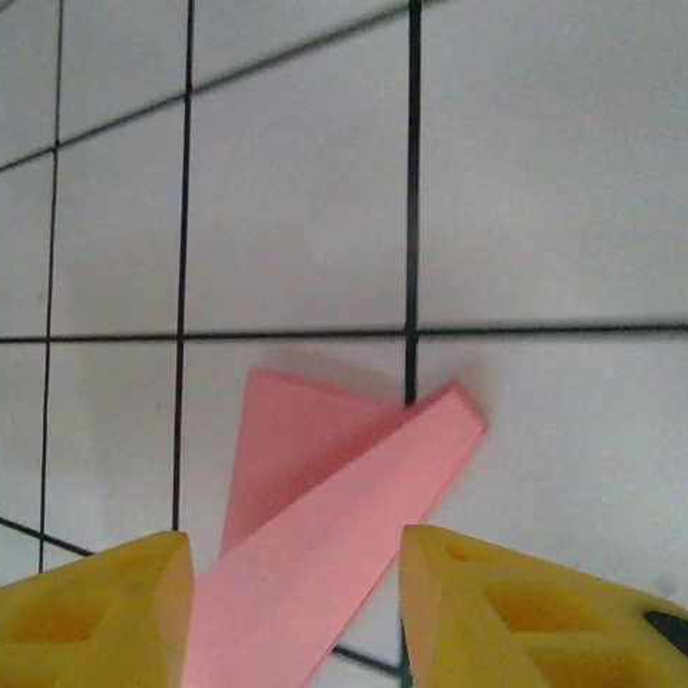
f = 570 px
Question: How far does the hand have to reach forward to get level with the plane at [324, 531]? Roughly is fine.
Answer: 7 centimetres

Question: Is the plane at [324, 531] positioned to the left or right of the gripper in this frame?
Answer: right

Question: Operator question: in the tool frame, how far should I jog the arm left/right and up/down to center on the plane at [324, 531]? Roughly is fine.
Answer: right: 1 centimetre, down: 6 centimetres

